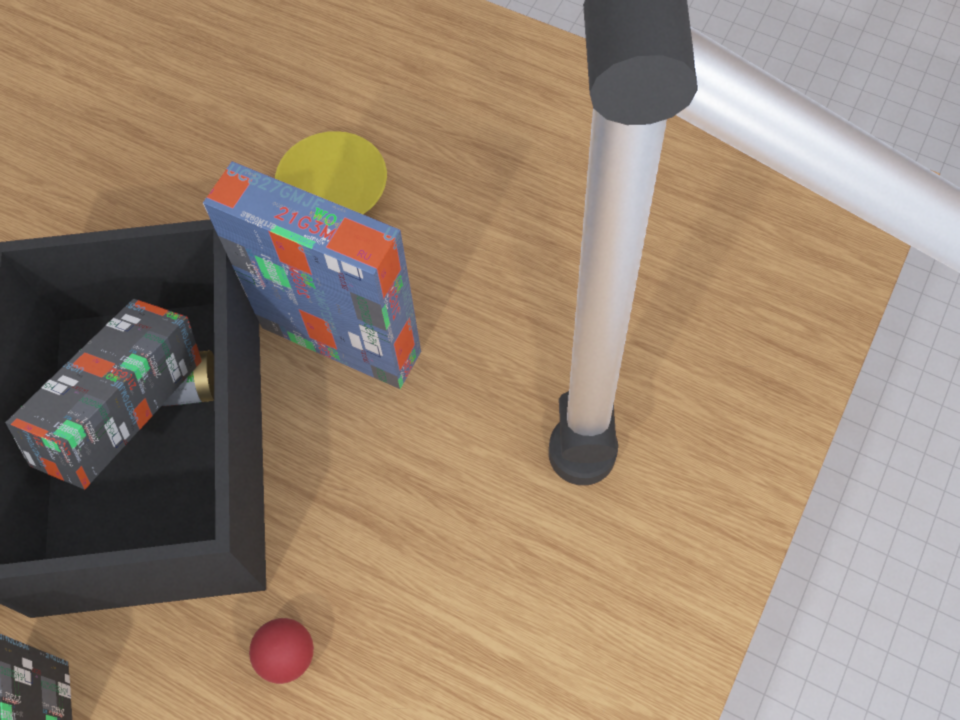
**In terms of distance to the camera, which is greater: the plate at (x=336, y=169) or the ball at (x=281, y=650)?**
the plate

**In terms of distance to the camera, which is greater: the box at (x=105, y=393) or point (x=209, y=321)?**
point (x=209, y=321)

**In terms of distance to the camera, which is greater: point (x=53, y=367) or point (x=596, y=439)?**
point (x=53, y=367)

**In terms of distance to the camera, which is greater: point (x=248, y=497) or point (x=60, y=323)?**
point (x=60, y=323)

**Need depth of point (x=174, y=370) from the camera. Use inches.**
approximately 45.6 in

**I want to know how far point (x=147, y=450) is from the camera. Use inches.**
approximately 48.1 in

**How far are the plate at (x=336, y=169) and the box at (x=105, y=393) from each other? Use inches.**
approximately 18.3 in

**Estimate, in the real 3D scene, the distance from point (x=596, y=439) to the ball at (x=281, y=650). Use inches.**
approximately 15.3 in

